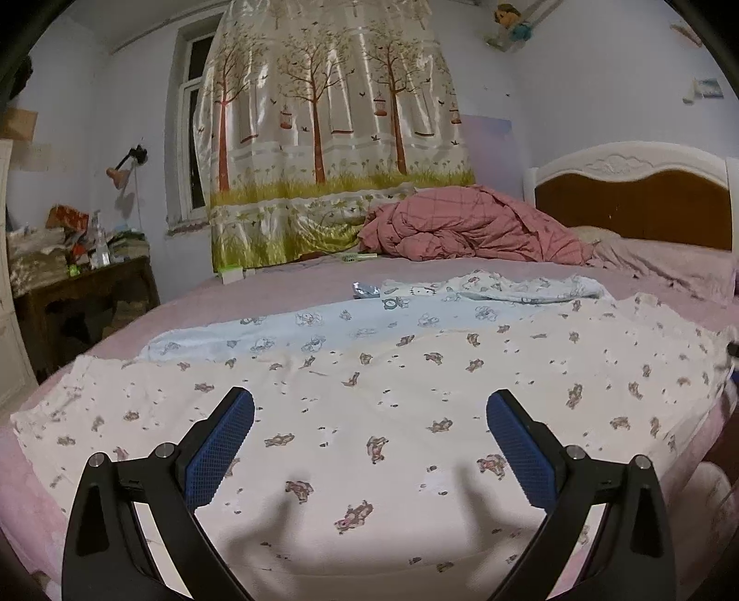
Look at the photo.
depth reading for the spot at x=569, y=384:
21.0 centimetres
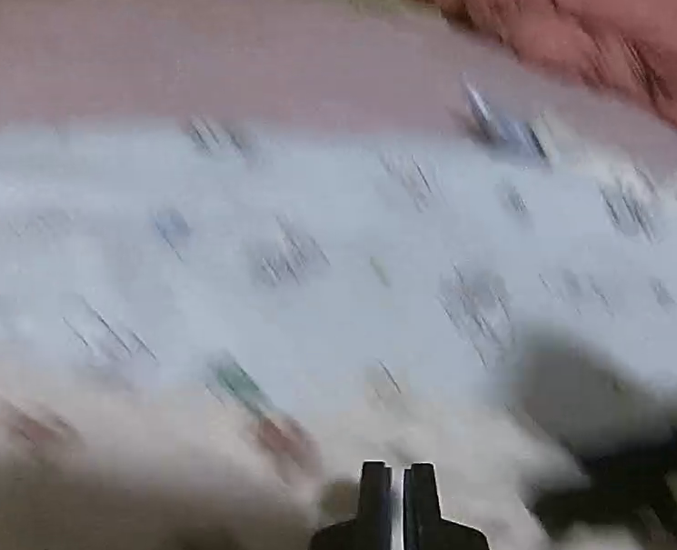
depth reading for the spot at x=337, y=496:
13.6 centimetres
